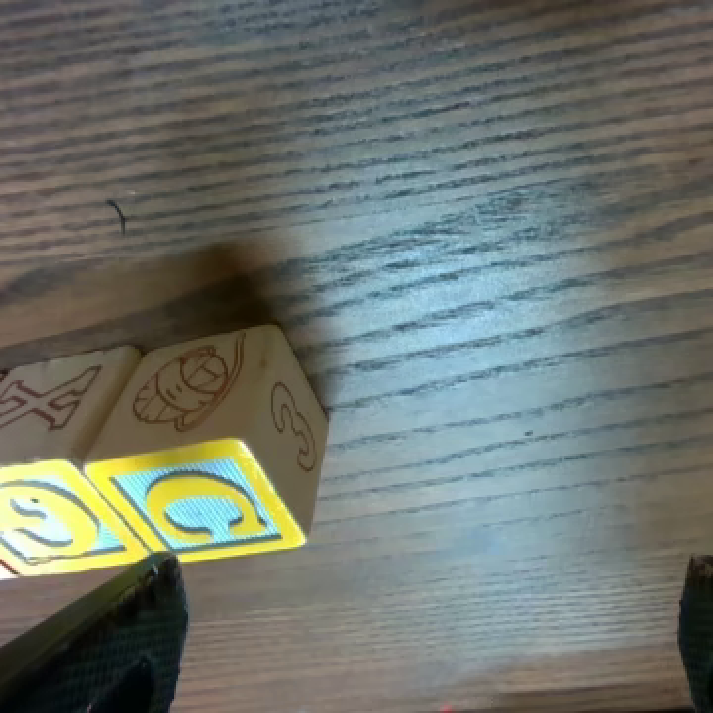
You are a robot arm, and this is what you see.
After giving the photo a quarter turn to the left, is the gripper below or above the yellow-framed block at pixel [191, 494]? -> above
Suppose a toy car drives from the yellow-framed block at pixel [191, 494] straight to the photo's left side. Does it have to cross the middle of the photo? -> no
